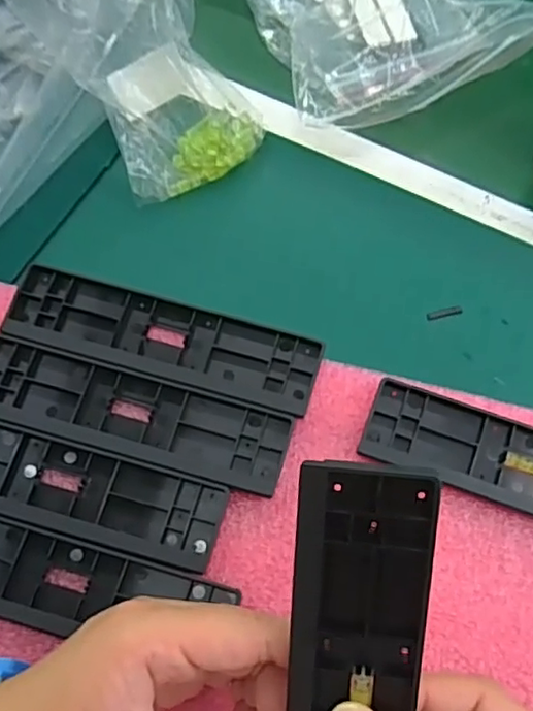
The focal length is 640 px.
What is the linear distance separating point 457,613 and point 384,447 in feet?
0.280

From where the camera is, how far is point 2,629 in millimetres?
282

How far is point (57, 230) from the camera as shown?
0.387m

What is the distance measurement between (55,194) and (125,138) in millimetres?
53

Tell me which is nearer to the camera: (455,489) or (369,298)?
(455,489)

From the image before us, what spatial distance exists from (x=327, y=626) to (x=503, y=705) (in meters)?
0.070

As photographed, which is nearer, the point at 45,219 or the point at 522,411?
the point at 522,411

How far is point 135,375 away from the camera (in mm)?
326

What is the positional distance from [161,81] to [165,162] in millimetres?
47

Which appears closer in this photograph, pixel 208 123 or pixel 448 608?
pixel 448 608

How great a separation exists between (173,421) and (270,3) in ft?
0.996

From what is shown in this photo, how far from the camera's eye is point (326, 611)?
0.193 meters

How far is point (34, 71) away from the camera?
40.0 cm

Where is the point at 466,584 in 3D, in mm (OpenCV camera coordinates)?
(95, 108, 285)

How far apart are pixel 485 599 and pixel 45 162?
34.0 centimetres

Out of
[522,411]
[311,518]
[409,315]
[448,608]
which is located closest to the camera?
[311,518]

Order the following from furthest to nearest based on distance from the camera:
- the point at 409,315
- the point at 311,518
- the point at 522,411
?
the point at 409,315 > the point at 522,411 > the point at 311,518

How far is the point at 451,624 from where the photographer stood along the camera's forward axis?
0.915ft

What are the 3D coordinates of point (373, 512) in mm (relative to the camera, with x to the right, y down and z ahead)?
(33, 48, 188)

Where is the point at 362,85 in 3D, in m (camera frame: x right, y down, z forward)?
(0.060, -0.163, 0.420)

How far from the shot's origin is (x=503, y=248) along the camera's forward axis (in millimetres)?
381

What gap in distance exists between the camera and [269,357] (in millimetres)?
326

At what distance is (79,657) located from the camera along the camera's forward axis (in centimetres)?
20.1
